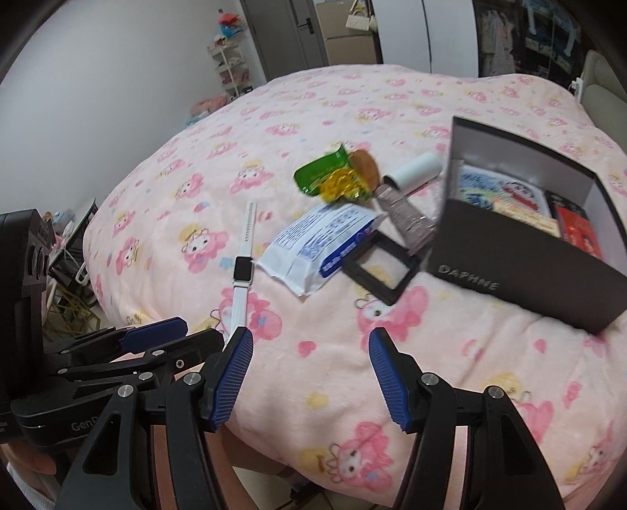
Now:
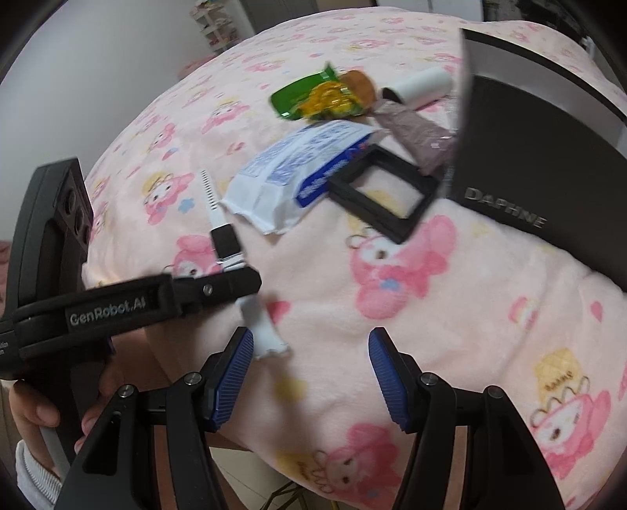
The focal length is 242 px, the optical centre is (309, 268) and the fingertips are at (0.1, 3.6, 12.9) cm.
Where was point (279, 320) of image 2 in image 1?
[308, 355]
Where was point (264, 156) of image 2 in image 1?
[293, 231]
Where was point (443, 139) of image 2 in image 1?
[426, 228]
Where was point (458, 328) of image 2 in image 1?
[427, 360]
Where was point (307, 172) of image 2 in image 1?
[328, 251]
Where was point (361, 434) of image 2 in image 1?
[365, 430]
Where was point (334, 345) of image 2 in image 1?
[346, 372]
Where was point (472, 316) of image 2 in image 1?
[436, 352]
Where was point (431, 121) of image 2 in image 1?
[419, 211]
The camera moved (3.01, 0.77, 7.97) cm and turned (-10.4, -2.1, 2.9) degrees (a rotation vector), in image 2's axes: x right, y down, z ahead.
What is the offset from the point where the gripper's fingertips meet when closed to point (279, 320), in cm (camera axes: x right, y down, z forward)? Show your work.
Same point in image 1: (308, 355)
Lens distortion: small
Corrected for the turn = (308, 355) rotated by (10.4, 2.1, -2.9) degrees = (320, 308)
Disparity in x = 320 − 279 = 41 px
Pixels from centre = 320 − 309 = 11 px
Depth = (focal length × move right − pixels from centre × move ahead) / disparity = (242 × 3.01 − 11 × 7.97) / 41 = (728.42 − 87.67) / 41 = 640.75 / 41 = 15.6 cm
Right of the camera = (x − centre x) × depth / focal length = (279 − 309) × 15.6 / 242 = -1.9 cm
Down from the camera = (y − centre y) × depth / focal length = (320 − 268) × 15.6 / 242 = 3.4 cm
From the fingertips = (right, down, depth) − fingertips = (-1.9, 3.4, 15.6) − (0.1, 3.6, 12.9) = (-2.0, -0.2, 2.7) cm
If I closed now, would that point be between the fingertips? no
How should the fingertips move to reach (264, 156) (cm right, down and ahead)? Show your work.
Same point in image 1: (293, 231)
Lens distortion: too large to triangulate
Estimated depth ≈ 21.6 cm
Right of the camera ≈ -4.5 cm
Down from the camera ≈ -11.0 cm
From the fingertips = (right, down, depth) − fingertips = (-4.5, -11.0, 21.6) − (0.1, 3.6, 12.9) = (-4.6, -14.6, 8.7) cm
If I closed now, would that point be between the fingertips? no
